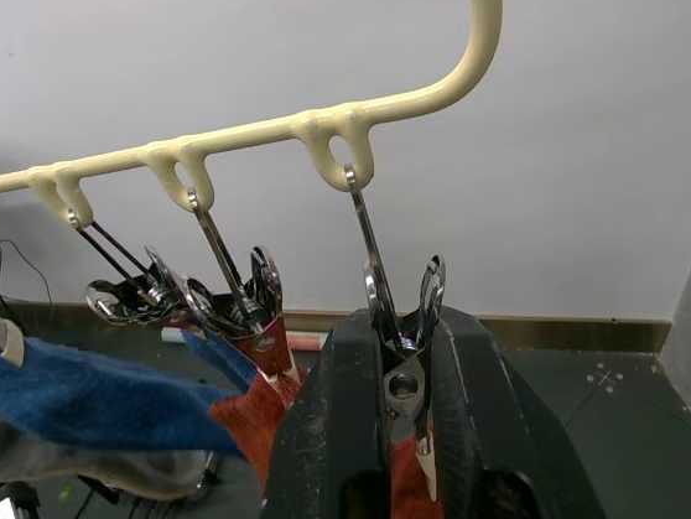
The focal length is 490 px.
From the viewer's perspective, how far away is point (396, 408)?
98 millimetres

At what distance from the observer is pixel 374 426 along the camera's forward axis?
0.06 metres

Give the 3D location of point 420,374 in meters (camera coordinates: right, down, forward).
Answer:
(0.015, 0.023, 0.094)

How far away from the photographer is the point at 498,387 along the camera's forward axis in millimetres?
70

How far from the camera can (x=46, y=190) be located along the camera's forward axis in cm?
15.3

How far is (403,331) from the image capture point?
0.10 m

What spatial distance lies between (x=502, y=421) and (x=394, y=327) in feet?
0.12

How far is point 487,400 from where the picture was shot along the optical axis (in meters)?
0.07

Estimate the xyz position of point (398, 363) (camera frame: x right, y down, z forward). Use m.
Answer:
(0.010, 0.020, 0.095)

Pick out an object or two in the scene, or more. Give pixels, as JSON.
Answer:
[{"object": "blue sock", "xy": [97, 396]}]

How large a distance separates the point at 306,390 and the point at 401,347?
0.092 feet

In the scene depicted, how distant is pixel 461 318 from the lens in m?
0.09

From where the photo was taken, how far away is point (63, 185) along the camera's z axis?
150 mm
